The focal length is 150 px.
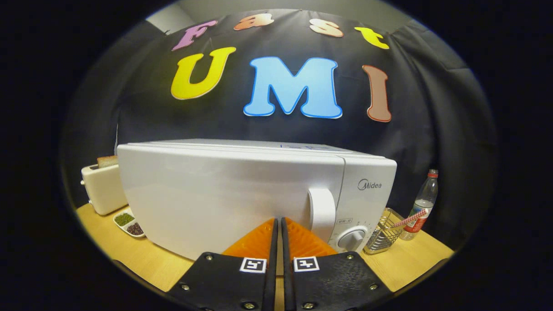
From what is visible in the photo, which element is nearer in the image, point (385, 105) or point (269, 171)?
point (269, 171)

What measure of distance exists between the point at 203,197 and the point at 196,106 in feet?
1.61

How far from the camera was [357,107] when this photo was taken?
462mm

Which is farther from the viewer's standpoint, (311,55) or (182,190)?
(311,55)

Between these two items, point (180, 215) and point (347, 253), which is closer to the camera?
point (347, 253)

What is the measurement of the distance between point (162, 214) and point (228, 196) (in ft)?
0.37

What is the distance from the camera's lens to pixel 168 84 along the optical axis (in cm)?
46.8

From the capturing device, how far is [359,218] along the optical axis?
5.13 inches

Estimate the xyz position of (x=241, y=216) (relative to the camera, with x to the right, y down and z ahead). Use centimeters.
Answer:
(-3.5, 6.9, 13.2)

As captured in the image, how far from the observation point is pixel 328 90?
45.1 cm

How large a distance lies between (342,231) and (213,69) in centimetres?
67.6

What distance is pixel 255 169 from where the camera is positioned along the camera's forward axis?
0.409ft

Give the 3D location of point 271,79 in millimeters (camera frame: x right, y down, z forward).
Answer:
(-21, -306, 457)

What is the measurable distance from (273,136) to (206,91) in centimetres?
32.8

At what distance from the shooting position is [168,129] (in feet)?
1.59

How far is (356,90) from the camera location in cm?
45.5

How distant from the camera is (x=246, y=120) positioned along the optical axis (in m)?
0.48

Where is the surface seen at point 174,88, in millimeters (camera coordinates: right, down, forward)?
(-447, -339, 470)

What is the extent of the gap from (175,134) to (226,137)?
23.5 centimetres

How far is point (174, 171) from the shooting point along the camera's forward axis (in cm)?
12.6

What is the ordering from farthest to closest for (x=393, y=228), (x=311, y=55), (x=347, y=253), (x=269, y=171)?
(x=311, y=55), (x=393, y=228), (x=269, y=171), (x=347, y=253)

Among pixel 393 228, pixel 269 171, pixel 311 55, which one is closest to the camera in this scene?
pixel 269 171

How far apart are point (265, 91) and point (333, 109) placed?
0.783 feet
